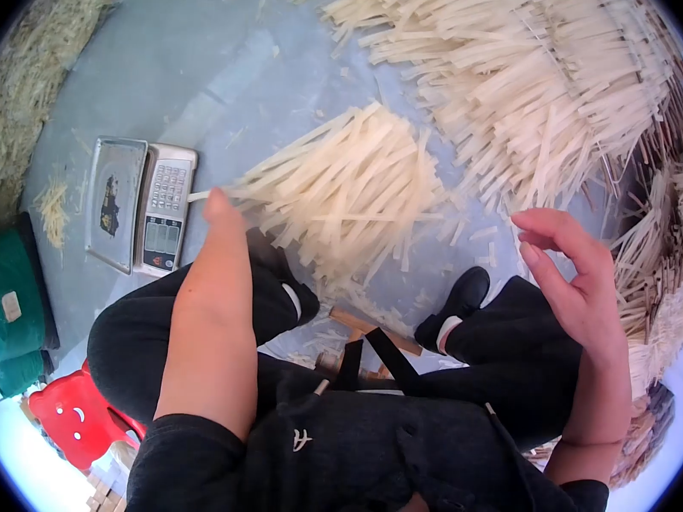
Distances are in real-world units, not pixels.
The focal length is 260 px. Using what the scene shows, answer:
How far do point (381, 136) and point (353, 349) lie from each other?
0.40 m

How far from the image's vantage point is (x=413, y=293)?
2.062 ft

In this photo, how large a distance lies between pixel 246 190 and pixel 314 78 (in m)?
0.31

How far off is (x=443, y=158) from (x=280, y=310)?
1.641ft

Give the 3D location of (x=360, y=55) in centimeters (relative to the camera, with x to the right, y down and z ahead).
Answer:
(4.5, -47.8, 48.9)

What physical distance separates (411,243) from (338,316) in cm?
24.2

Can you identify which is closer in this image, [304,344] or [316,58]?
[316,58]

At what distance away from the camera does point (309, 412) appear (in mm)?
194

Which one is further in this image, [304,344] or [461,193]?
[304,344]

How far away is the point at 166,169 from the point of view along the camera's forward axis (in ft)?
1.63

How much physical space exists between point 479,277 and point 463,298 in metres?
0.08

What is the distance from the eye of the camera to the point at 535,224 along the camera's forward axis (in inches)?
6.55

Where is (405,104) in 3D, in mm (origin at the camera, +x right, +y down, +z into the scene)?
(150, -356, 529)

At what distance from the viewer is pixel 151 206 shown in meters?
0.50

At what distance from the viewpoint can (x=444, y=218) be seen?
581 millimetres

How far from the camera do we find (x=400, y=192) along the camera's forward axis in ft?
1.73

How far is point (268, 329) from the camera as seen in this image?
1.475ft

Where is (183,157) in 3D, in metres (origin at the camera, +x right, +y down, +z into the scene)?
(-0.377, -0.233, 0.511)

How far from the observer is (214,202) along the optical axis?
0.43 meters

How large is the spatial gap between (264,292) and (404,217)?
32.2 centimetres
